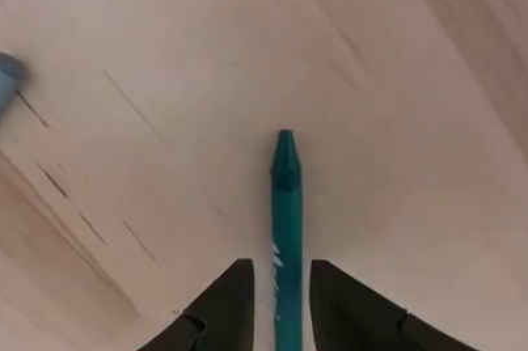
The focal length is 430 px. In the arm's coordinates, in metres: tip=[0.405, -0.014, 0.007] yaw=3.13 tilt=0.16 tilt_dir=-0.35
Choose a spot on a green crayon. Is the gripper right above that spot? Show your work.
Green crayon: pixel (283, 269)
Where the gripper would land: (287, 267)
Error right in the image ≈ -0.001 m
Error up in the image ≈ -0.001 m
Image right, in the arm's axes = (cos(yaw), sin(yaw)) = (cos(3.13), sin(3.13)) = (-1.000, 0.012)
Image up, in the arm's axes = (-sin(yaw), cos(yaw)) = (-0.012, -1.000)
Move = error right × image right + error up × image up = -0.001 × (-1.000, 0.012) + (-0.001) × (-0.012, -1.000) = (0.001, 0.001) m
New position = tip + move = (0.405, -0.014) + (0.001, 0.001) = (0.406, -0.013) m
Length of the move = √(0.001² + 0.001²) = 0.001 m
Lined up (within 0.02 m)? 0.001 < 0.02, so yes
